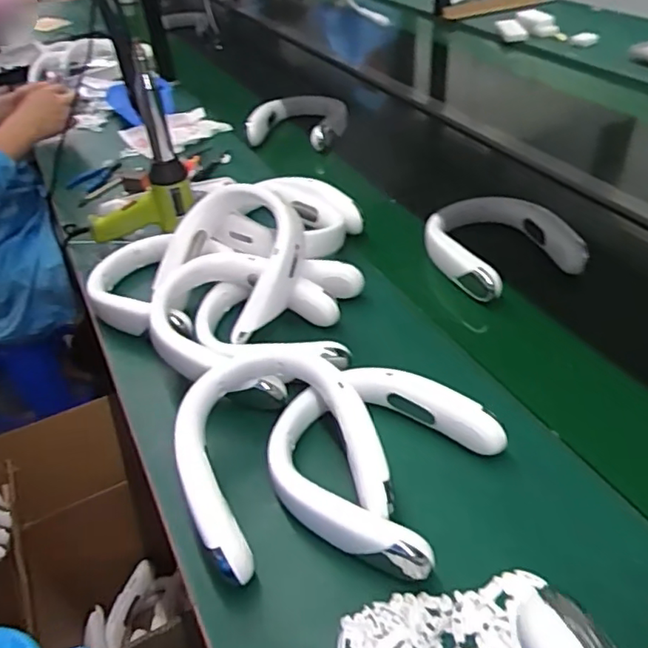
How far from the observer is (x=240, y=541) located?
0.508m

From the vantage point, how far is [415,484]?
602 millimetres

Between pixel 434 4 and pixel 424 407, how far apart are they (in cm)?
182.6

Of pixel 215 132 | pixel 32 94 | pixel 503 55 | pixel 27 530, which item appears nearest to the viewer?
pixel 27 530

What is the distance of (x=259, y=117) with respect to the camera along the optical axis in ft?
4.065

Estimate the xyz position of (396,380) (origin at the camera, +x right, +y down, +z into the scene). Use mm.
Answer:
(79, 62, 643)

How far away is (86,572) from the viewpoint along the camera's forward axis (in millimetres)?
1048

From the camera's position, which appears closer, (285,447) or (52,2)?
(285,447)

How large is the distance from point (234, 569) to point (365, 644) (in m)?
0.122

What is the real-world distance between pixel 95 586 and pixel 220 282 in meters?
0.658

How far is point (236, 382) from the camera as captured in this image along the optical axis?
620 mm

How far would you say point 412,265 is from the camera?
3.007ft

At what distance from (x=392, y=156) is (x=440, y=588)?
175.7 cm

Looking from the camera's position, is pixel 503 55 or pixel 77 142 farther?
pixel 503 55

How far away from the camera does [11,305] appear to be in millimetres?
1149

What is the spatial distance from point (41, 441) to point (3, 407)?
0.572 metres

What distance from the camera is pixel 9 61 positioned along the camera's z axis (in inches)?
55.31

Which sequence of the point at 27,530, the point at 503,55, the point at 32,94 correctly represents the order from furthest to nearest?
1. the point at 503,55
2. the point at 32,94
3. the point at 27,530

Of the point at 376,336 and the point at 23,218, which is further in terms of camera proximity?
the point at 23,218

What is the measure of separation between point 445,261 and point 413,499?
393mm

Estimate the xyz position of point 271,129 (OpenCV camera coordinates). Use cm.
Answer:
(-11.5, -42.2, 127.7)

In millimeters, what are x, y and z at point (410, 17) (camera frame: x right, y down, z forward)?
(297, -1056, 2026)

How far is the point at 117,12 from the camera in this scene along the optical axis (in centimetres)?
90.4
